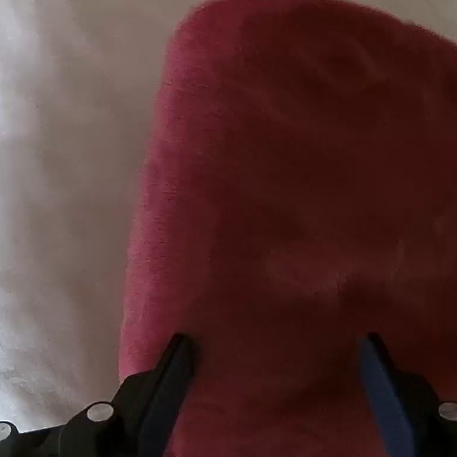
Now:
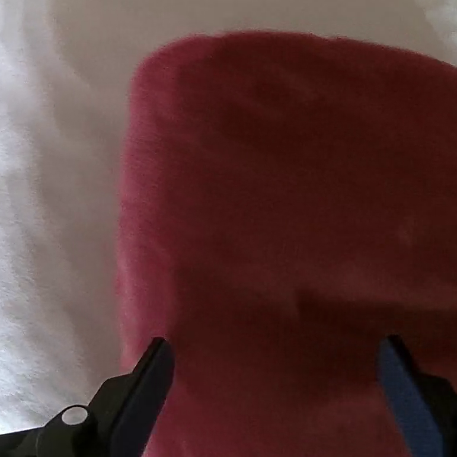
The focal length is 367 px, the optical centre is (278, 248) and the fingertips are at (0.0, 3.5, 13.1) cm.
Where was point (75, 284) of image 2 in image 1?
[76, 255]
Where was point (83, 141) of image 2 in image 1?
[92, 109]
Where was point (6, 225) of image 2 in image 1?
[5, 193]
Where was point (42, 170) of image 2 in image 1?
[48, 137]
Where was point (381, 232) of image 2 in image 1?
[403, 221]
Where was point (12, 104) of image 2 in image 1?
[19, 69]
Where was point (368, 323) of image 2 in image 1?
[381, 322]
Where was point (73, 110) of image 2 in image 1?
[83, 78]
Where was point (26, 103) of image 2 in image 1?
[34, 69]
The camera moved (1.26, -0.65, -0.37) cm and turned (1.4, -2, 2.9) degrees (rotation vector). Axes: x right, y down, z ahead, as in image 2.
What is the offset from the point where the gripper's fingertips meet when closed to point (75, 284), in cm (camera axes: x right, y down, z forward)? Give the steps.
Match in image 1: (76, 255)
Lens distortion: too large to triangulate
Estimated depth ≈ 19.1 cm
Right of the camera ≈ -11.9 cm
Down from the camera ≈ 2.1 cm
Offset = (right, down, depth) - fingertips = (-11.9, 2.1, 19.1) - (0.0, 3.5, 13.1) = (-11.9, -1.4, 6.0) cm
If I closed now, would that point be between the fingertips? no
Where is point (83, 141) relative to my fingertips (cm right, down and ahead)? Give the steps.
Match in image 1: (92, 109)
Lens distortion: large, but it mostly cancels out here
Without the rotation = (92, 109) rotated by (-1.4, 2, -2.9) degrees = (103, 130)
Disparity in x = 103 - 83 = 20 px
Pixels from centre = 103 - 278 = -175 px
Depth = (focal length * move right - pixels from centre * move ahead) / disparity = (367 * 1.26 - (-175) * (-0.37)) / 20 = (462.42 - 64.75) / 20 = 397.67 / 20 = 19.9 cm
Right of the camera ≈ -12.2 cm
Down from the camera ≈ -6.7 cm
Offset = (right, down, depth) - fingertips = (-12.2, -6.7, 19.9) - (0.0, 3.5, 13.1) = (-12.2, -10.2, 6.8) cm
If I closed now, would that point be between the fingertips? no
